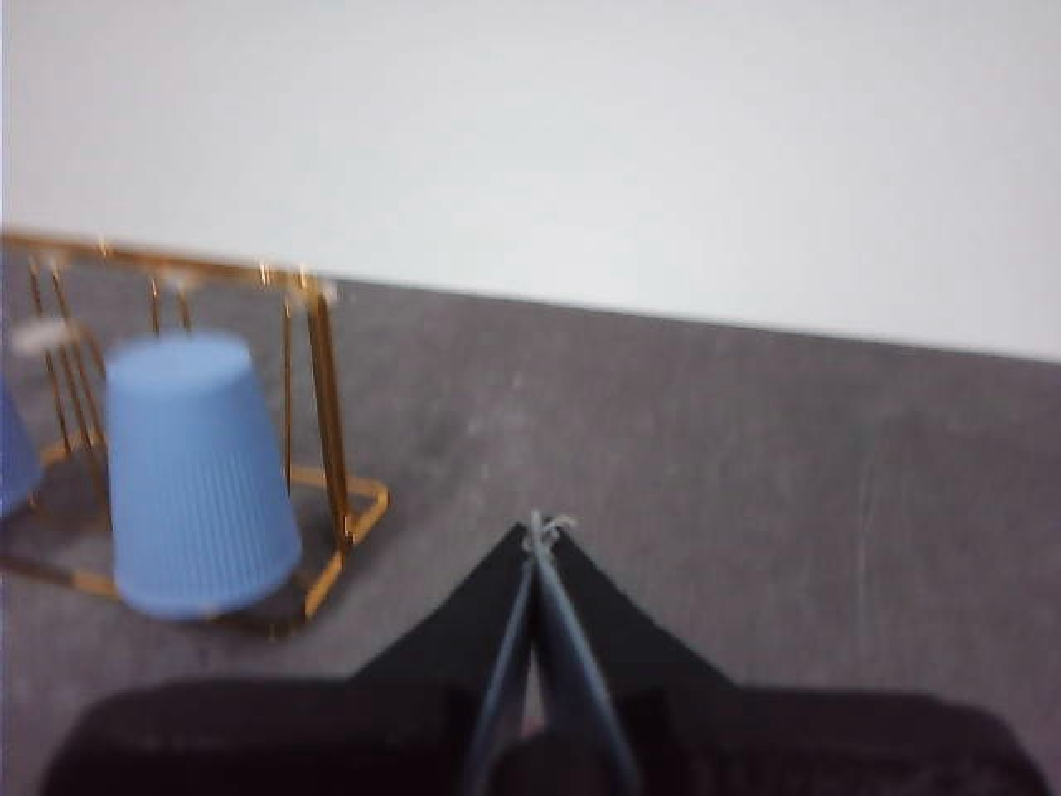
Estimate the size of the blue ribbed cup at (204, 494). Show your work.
Physical size ≈ 12.5 cm
Endpoints: (195, 333), (211, 614)
Apparent size = √((211 − 195)² + (614 − 333)²) = 281 px
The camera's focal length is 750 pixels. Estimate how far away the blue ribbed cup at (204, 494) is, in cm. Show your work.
Depth = focal length × physical size / apparent size = 750 × 12.5 / 281 = 33.4 cm
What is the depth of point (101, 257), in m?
0.358
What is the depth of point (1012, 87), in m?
0.635
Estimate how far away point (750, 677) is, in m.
0.370
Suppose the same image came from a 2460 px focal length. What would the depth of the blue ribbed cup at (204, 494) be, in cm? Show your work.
Depth = focal length × physical size / apparent size = 2460 × 12.5 / 281 = 109.4 cm
